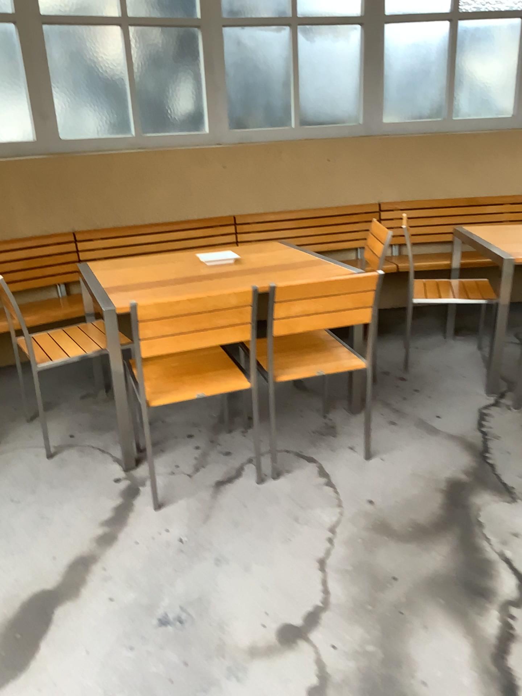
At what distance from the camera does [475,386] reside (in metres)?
3.17

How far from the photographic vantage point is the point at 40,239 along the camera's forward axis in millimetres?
3541

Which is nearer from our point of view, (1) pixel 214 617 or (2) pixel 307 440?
(1) pixel 214 617

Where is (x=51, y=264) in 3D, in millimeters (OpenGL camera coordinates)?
(-1294, 476, -3588)

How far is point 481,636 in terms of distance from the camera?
64.5 inches

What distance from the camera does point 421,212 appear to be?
4164 mm

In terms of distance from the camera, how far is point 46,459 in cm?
263

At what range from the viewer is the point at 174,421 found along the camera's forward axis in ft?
9.58

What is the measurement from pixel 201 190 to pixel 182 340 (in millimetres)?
2180

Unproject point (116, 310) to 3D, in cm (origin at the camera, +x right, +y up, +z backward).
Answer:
(-52, 11, -211)

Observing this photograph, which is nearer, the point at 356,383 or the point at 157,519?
the point at 157,519

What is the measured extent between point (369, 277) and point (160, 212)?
193cm

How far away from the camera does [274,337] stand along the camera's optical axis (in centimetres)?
252

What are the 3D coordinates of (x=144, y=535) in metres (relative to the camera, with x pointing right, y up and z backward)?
(-0.42, -0.71, -2.10)

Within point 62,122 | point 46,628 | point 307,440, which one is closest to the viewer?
point 46,628

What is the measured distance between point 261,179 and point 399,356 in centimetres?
157

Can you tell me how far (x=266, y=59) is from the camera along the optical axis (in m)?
3.97

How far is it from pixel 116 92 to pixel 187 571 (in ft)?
9.90

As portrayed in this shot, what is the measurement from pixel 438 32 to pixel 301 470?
3295 mm

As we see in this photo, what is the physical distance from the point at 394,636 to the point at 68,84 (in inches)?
136

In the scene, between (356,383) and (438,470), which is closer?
(438,470)

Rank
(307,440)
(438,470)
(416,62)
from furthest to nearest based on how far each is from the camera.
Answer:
(416,62) > (307,440) > (438,470)

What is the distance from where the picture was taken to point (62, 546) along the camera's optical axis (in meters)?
2.06
